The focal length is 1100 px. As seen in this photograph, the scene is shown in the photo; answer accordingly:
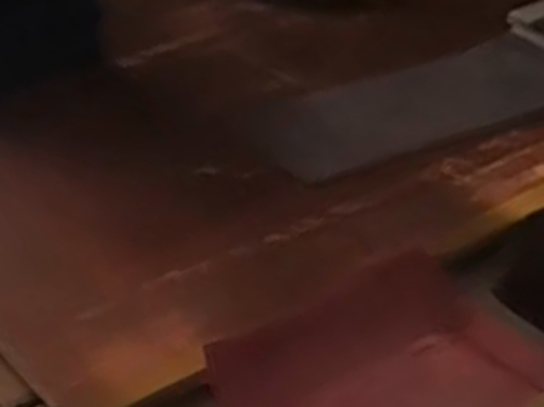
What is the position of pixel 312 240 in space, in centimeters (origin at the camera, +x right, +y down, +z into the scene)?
(2.4, 2.4, 70.0)

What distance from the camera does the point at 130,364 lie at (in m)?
0.584

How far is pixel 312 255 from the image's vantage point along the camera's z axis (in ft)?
2.247

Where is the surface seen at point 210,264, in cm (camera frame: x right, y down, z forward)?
(-3.8, 3.7, 67.1)

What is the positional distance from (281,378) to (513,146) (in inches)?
12.14

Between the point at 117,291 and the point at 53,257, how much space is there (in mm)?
54

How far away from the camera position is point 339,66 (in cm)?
90.4

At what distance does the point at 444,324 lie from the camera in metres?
0.656

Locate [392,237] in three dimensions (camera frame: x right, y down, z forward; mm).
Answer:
(74, 21, 707)

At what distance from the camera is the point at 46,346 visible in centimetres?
59.7

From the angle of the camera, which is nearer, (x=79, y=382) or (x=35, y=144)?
(x=79, y=382)

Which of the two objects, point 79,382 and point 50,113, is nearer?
point 79,382

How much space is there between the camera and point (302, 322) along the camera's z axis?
633 mm

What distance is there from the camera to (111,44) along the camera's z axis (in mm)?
851

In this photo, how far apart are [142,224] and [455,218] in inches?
7.92

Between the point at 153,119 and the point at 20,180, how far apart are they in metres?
0.131

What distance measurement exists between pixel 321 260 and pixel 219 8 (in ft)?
1.291

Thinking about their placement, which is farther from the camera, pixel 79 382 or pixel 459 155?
pixel 459 155

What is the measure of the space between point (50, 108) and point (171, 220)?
15.1 cm

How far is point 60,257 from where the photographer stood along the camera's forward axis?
2.157 feet

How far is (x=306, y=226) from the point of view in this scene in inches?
28.06
